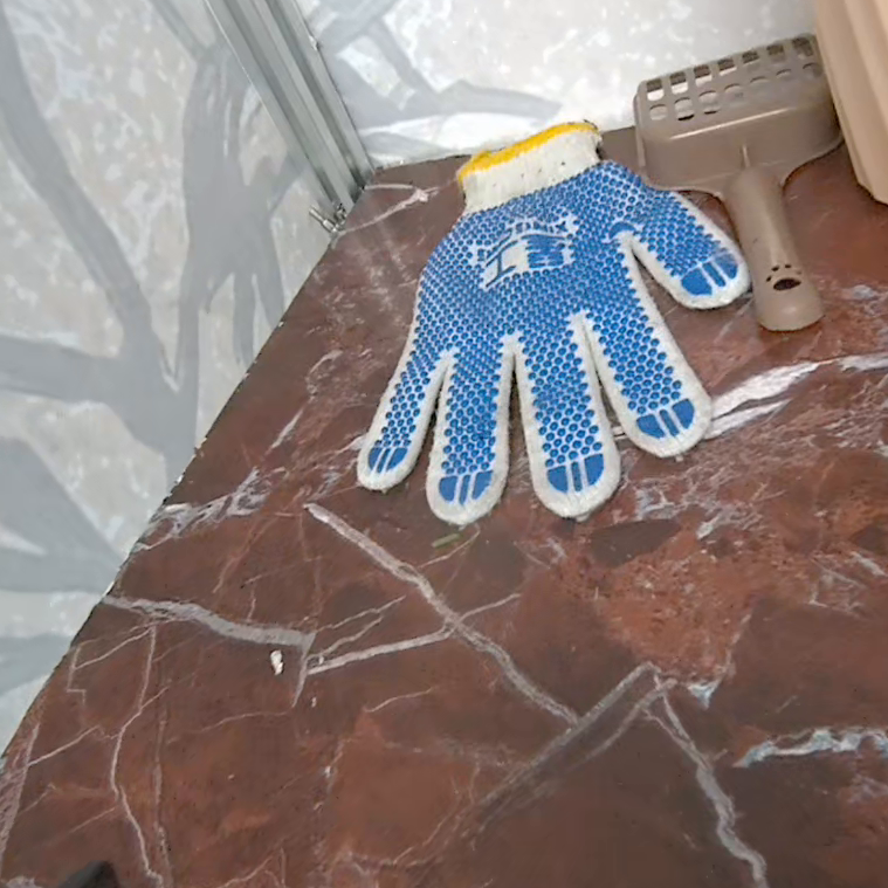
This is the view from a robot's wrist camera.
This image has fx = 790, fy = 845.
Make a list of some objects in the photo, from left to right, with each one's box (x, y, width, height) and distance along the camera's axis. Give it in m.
blue white work glove: [358, 124, 391, 400]; 0.328 m
brown plastic litter scoop: [634, 35, 206, 296]; 0.326 m

